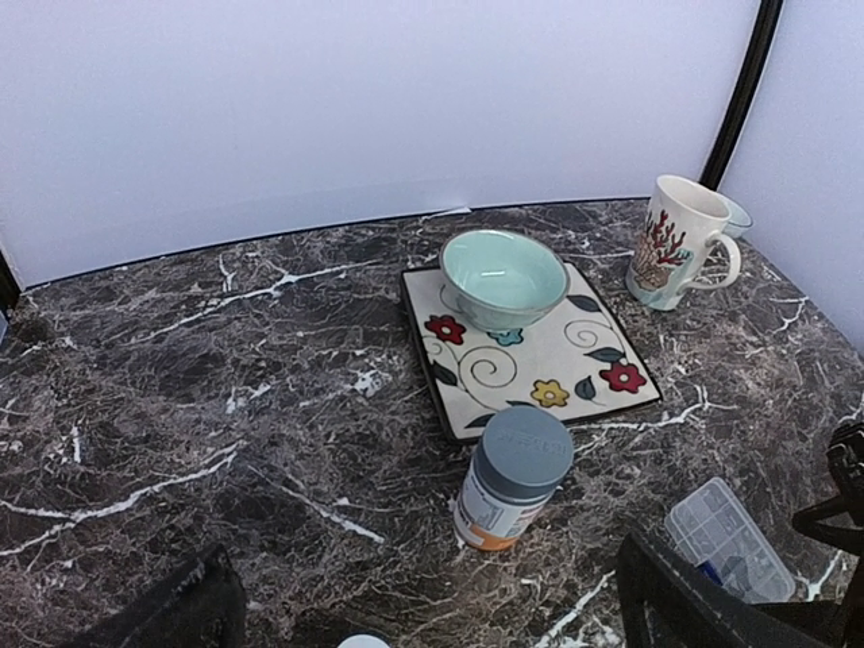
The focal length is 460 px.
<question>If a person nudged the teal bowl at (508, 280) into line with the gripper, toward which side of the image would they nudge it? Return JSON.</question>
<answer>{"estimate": "left"}</answer>
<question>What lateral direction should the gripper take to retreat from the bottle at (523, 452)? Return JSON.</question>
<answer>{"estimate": "left"}</answer>
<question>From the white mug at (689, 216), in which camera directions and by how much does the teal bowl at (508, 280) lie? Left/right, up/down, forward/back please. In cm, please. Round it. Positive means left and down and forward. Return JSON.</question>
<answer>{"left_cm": 19, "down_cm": 7, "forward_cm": 4}</answer>
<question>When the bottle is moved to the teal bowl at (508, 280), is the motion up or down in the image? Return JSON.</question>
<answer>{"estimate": "up"}</answer>
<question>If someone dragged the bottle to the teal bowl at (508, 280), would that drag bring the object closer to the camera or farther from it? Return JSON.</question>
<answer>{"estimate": "farther"}</answer>
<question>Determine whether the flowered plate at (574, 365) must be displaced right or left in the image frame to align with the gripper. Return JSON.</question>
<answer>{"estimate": "left"}</answer>
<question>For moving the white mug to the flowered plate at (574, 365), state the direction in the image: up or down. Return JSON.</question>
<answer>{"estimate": "down"}</answer>
